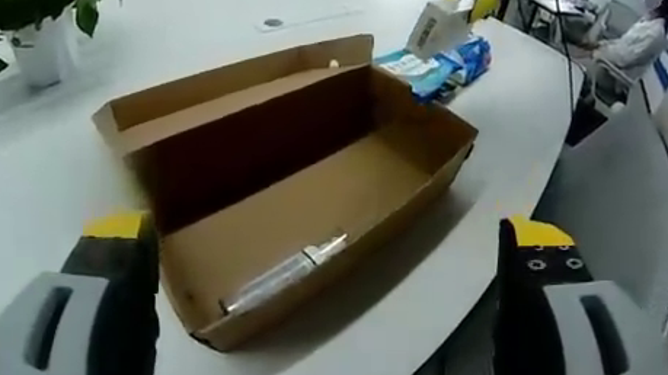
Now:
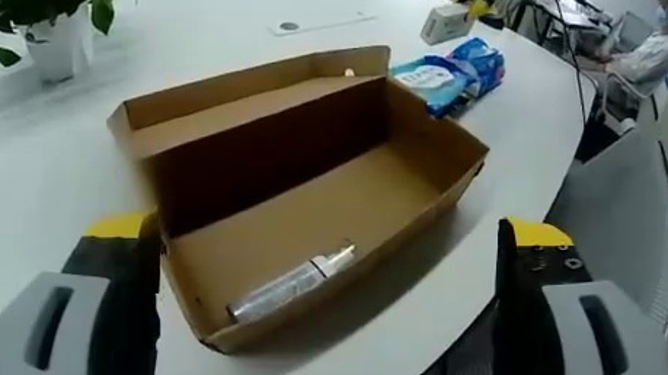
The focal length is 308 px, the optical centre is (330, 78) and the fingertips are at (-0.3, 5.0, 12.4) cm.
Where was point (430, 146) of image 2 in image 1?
[418, 131]
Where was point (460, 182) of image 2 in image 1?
[450, 164]
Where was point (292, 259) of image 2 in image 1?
[283, 250]
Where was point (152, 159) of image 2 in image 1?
[138, 155]
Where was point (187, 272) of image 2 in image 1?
[178, 268]
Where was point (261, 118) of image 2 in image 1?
[244, 109]
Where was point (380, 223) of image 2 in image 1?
[371, 209]
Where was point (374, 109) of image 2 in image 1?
[360, 98]
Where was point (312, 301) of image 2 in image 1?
[304, 292]
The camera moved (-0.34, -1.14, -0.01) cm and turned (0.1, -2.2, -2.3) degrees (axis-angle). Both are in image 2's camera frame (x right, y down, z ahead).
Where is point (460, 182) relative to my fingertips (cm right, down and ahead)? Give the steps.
Match in image 1: (450, 164)
Lens distortion: too large to triangulate
Depth by eye ~ 24.0 cm
Right of the camera ~ 11.3 cm
Down from the camera ~ 9.0 cm
Offset = (right, down, depth) - fingertips = (11.3, 9.0, 24.0) - (-0.3, 5.0, 12.4) = (11.6, 4.0, 11.6) cm
Between the fingers? no
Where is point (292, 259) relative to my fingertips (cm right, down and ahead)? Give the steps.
Match in image 1: (283, 250)
Lens distortion: too large to triangulate
Depth by eye ~ 24.3 cm
Right of the camera ~ -3.5 cm
Down from the camera ~ 16.5 cm
Offset = (right, down, depth) - fingertips = (-3.5, 16.5, 24.3) - (-0.3, 5.0, 12.4) = (-3.2, 11.5, 11.9) cm
Between the fingers? no
